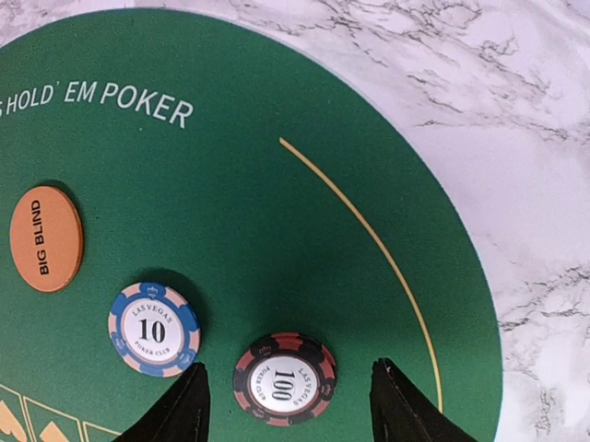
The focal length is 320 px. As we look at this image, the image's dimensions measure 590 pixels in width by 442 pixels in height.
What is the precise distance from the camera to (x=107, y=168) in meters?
0.120

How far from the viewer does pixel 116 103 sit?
12.1 centimetres

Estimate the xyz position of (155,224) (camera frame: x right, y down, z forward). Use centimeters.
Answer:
(-5.3, 0.2, 12.0)

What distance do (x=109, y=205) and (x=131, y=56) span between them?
0.070 m

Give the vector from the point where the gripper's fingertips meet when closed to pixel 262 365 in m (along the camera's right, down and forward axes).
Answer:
(-0.011, 0.004, 0.019)

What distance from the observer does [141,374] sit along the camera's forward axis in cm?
11.8

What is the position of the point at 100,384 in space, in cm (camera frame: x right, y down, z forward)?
(-8.8, 7.8, 11.8)

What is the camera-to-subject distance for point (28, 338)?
118mm

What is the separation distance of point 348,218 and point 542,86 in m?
0.138

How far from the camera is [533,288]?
0.402 ft

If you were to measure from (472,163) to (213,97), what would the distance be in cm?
11.5

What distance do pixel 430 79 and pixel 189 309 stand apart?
141mm

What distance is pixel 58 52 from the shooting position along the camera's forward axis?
122 millimetres

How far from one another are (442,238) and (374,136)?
0.164 ft

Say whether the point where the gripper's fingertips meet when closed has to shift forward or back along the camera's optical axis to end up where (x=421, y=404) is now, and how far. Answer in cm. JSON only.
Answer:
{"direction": "back", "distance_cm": 2.9}

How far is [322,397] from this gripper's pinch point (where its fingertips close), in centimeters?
2.9

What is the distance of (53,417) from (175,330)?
108 millimetres

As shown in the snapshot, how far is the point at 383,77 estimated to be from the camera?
0.124m

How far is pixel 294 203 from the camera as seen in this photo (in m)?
0.120

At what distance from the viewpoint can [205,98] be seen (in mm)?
121

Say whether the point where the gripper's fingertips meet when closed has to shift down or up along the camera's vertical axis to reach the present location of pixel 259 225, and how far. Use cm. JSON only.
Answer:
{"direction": "up", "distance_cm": 4.9}

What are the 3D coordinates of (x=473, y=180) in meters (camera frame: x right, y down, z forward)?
(0.082, -0.017, 0.123)
